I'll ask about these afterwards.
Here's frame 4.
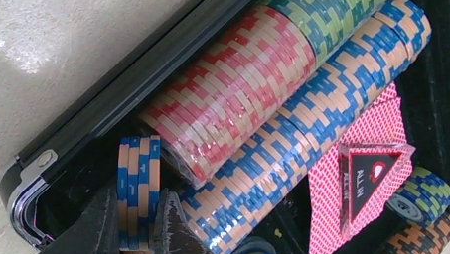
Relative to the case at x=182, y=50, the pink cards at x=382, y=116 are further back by 11 cm.
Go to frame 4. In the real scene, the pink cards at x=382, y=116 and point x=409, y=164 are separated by 6 cm, point to point.
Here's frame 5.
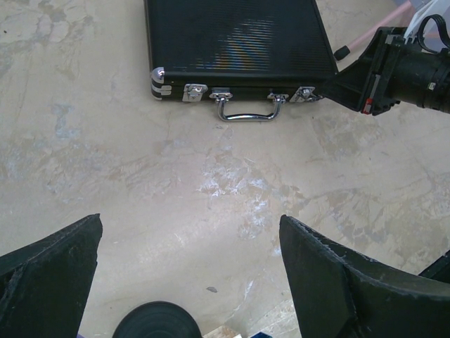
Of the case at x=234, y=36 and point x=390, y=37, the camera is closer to point x=390, y=37.
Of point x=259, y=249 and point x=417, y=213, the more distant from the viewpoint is point x=417, y=213.
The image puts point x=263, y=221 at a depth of 44 cm.
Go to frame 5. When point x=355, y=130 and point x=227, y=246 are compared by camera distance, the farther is point x=355, y=130.
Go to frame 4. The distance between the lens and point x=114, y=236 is 10 cm.
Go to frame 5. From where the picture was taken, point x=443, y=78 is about 33 cm away.
